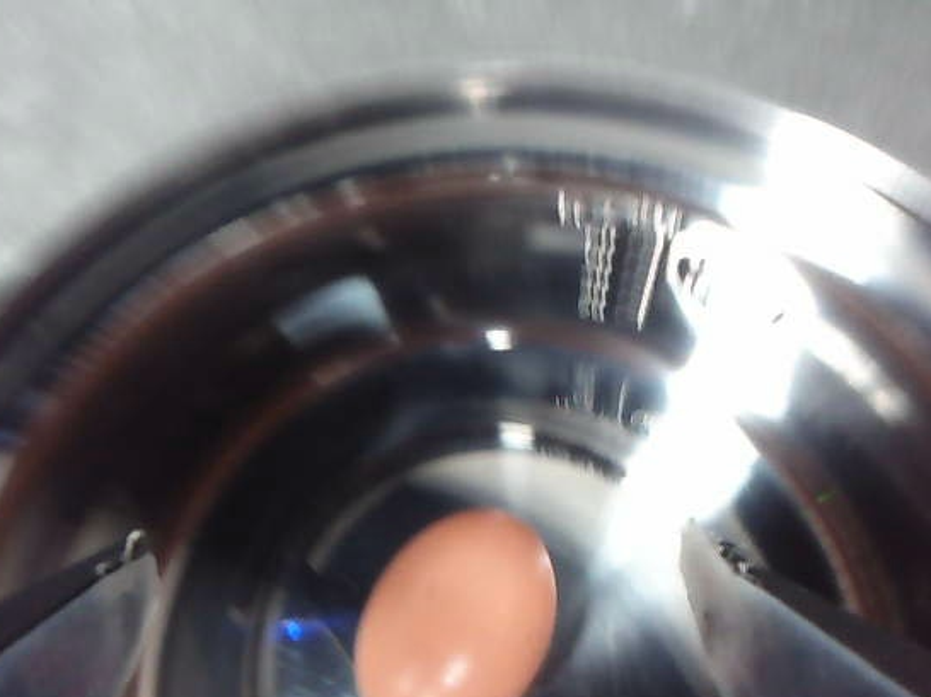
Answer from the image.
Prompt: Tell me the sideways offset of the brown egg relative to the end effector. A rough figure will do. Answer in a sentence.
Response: The side offset from the fingertips to the brown egg works out to 7 mm to the right.

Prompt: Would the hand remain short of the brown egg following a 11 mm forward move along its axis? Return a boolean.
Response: True

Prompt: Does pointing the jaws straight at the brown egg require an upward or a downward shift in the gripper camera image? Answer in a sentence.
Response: Judging by the wrist camera, the tool tip reaches alignment with the brown egg by moving down.

